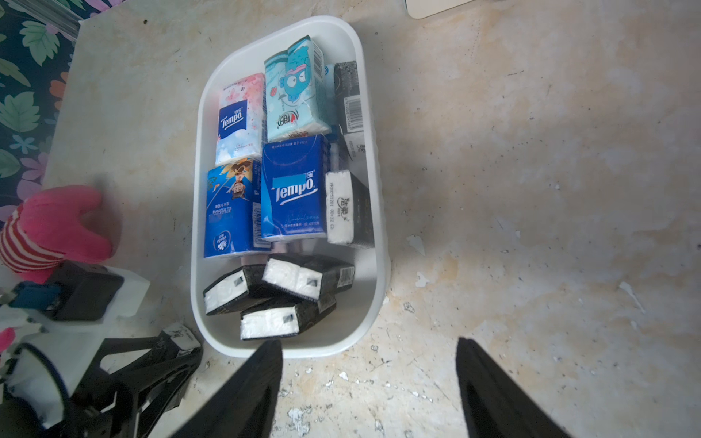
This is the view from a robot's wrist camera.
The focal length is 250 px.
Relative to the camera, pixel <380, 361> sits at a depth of 8 in.
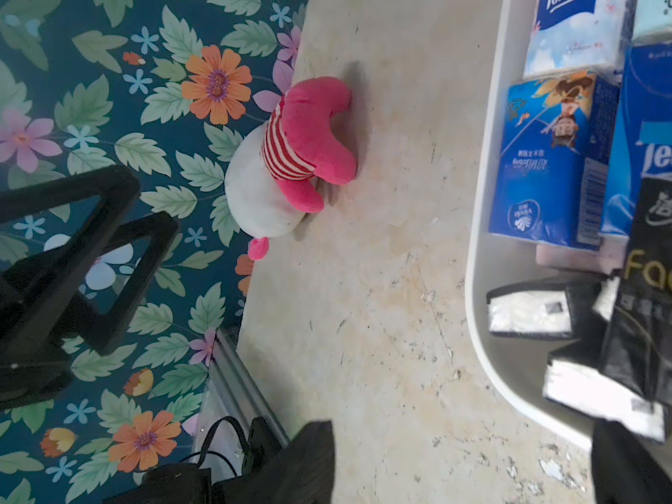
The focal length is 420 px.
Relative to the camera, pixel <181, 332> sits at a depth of 28 in.
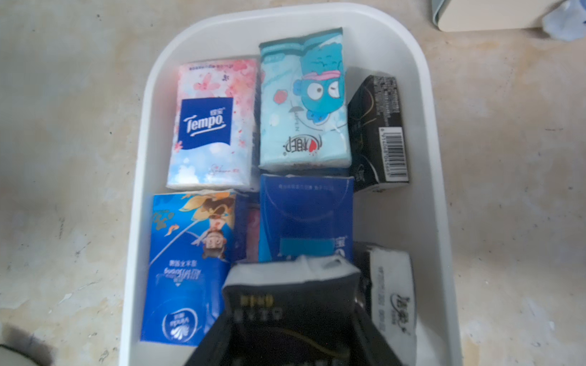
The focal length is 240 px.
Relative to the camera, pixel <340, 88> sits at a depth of 5 in.
